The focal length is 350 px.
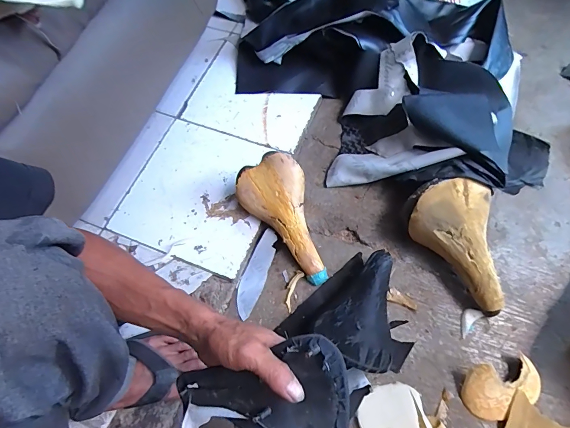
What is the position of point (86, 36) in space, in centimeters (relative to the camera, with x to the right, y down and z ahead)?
(-30.7, -27.5, 53.6)

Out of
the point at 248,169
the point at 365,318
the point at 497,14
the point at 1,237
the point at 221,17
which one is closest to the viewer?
the point at 1,237

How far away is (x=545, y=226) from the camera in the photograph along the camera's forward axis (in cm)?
65.8

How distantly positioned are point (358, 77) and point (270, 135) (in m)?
0.237

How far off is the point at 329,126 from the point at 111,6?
18.42 inches

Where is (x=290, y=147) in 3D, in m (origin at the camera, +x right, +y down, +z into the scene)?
(0.012, -0.146, 0.766)

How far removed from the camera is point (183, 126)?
2.618 ft

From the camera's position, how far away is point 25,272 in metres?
0.224

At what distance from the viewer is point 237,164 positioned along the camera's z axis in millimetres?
746

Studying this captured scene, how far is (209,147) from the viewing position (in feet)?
2.525

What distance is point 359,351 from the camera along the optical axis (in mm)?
521

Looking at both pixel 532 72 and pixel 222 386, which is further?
pixel 532 72

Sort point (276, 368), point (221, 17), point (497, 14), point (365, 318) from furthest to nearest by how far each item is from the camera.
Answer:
point (221, 17) → point (497, 14) → point (365, 318) → point (276, 368)

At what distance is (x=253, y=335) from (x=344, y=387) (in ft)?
0.334

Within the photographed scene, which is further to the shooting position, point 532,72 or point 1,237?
point 532,72

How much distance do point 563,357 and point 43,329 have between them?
710mm

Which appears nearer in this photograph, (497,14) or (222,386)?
(222,386)

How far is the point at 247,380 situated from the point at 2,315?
23.2 cm

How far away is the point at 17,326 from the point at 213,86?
0.724 metres

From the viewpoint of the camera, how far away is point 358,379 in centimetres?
55.1

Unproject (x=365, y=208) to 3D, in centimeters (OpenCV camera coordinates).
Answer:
(16.3, -1.1, 69.8)

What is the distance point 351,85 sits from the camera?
793 millimetres

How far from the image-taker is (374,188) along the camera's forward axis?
27.97 inches
